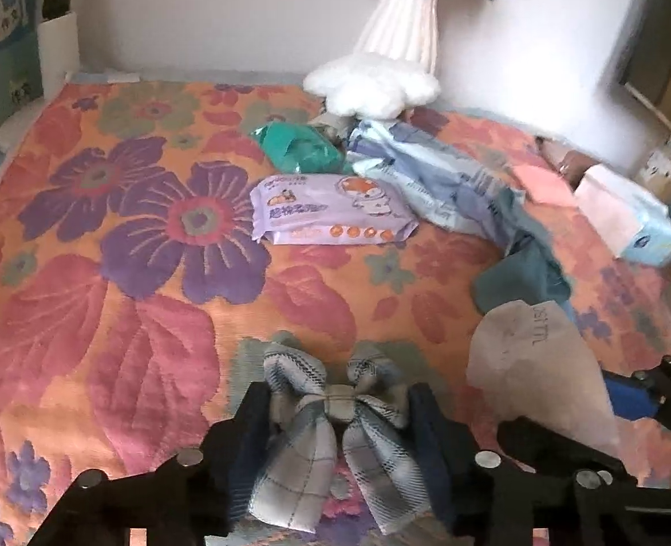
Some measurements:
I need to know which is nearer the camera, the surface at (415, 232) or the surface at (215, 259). The surface at (215, 259)
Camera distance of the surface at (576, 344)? Approximately 10.3 centimeters
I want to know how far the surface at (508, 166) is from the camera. Approximately 31.7 centimeters
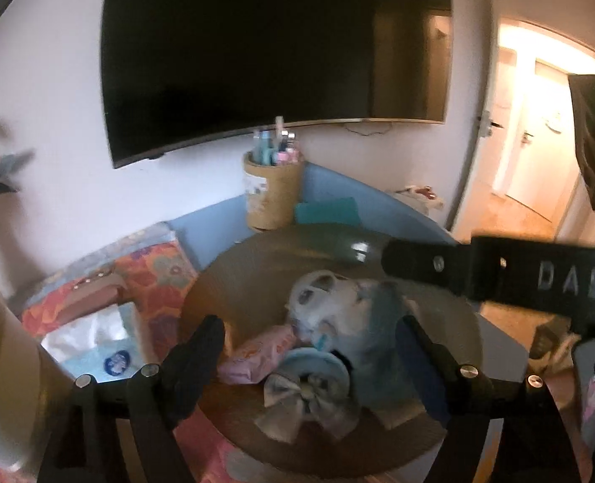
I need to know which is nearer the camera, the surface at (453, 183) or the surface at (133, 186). The surface at (133, 186)
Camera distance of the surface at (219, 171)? Approximately 47.7 centimeters
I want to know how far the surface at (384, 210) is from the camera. Approximately 37.2 centimeters
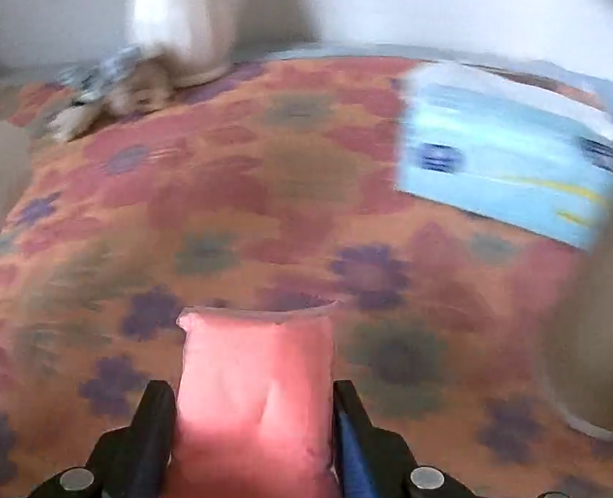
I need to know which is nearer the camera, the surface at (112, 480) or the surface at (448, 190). The surface at (112, 480)
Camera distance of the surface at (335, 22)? Approximately 44.4 centimeters
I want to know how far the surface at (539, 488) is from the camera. Approximately 12.8 centimeters
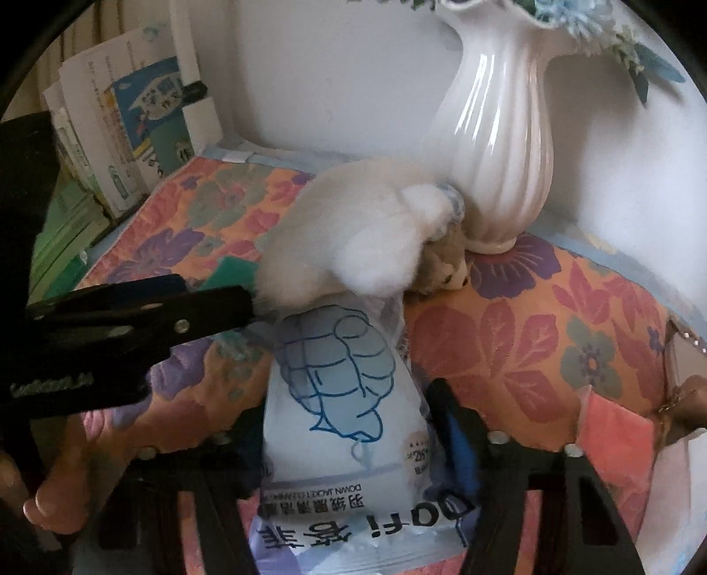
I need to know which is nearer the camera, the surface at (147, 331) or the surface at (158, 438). The surface at (147, 331)
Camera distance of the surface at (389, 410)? Approximately 8.0 centimeters
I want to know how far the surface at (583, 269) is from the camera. Approximately 16.1 centimeters
